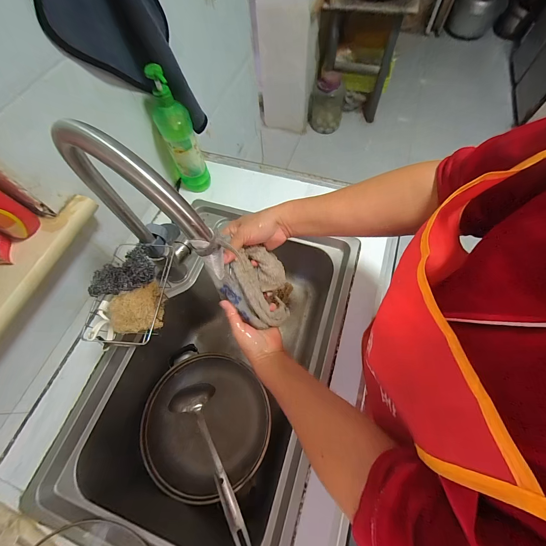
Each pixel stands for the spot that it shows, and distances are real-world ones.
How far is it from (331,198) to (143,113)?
461 millimetres

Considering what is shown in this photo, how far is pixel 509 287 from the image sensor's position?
178 millimetres

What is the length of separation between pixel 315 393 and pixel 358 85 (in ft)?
8.075

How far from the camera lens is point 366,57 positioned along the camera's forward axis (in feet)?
7.105

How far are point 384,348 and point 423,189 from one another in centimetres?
20.6

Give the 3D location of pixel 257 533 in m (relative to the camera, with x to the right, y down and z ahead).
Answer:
(-0.030, 0.502, 0.501)

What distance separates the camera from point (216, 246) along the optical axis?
0.274 metres

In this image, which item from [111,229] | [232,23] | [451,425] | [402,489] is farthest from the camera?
[232,23]

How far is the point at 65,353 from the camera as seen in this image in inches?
21.11

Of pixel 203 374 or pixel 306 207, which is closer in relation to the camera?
pixel 306 207

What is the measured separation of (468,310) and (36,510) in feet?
2.286

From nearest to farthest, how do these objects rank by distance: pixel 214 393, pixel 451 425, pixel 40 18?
pixel 451 425 → pixel 40 18 → pixel 214 393

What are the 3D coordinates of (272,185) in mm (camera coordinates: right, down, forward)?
(0, -254, 755)

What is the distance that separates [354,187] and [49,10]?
1.570 ft

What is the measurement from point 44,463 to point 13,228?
40.6 centimetres

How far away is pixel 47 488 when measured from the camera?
0.444 meters

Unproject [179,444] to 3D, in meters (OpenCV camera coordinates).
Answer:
(-0.229, 0.419, 0.637)

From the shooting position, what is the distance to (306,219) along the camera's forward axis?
0.380m

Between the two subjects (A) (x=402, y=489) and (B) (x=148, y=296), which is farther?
(B) (x=148, y=296)

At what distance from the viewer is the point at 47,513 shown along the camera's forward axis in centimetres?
42.9

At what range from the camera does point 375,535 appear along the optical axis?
20.2cm

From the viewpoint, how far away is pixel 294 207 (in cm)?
38.0

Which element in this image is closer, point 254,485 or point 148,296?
point 148,296
